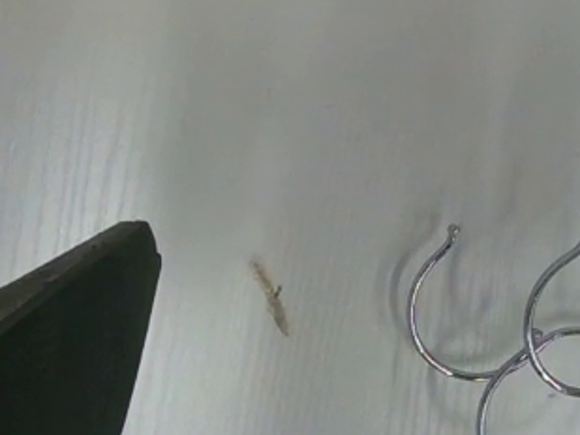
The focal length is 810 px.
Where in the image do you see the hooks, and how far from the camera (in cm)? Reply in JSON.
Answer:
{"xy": [528, 340], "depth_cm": 30.1}

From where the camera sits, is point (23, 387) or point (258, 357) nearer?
point (23, 387)

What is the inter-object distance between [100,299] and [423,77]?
19.2 cm

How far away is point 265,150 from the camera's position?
0.290 meters

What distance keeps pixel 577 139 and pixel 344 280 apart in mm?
103

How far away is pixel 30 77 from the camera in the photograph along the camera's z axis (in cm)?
28.2

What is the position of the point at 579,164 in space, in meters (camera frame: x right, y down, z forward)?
(0.111, -0.020, 0.299)

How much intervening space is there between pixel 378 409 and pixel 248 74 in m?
0.130

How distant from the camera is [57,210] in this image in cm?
28.6

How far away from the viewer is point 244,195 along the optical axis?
291 mm

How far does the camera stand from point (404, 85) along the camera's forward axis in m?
0.291

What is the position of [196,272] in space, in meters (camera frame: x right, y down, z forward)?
(-0.031, 0.018, 0.292)

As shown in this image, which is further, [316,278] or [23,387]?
[316,278]

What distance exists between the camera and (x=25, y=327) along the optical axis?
0.339ft

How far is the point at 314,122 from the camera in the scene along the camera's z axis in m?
0.290

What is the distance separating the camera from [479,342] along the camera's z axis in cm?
30.1

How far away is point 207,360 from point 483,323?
10.1cm
